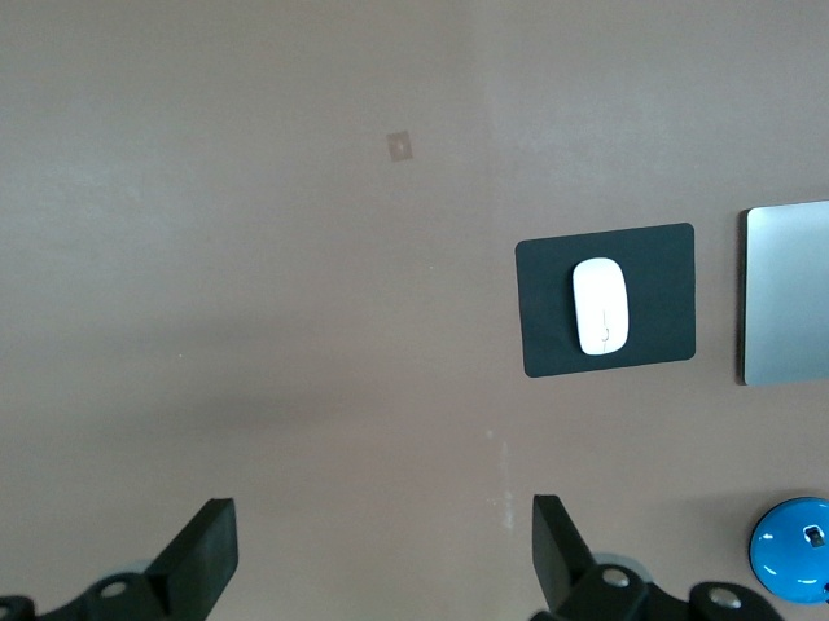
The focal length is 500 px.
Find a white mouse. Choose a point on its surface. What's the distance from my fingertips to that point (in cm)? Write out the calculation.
Where the fingertips would meet: at (387, 505), depth ~ 16.4 cm
White mouse: at (600, 291), depth ~ 56.5 cm
Forward = object depth - fingertip depth = 56.5 - 16.4 = 40.1 cm
Right of the fingertips ~ 21.5 cm
Down from the fingertips ~ -9.0 cm
Straight-line distance = sqrt(forward**2 + right**2 + down**2) = sqrt(40.1**2 + 21.5**2 + (-9.0)**2) = 46.4 cm
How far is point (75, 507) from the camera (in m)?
0.617
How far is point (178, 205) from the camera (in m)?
0.548
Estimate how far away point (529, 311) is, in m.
0.582
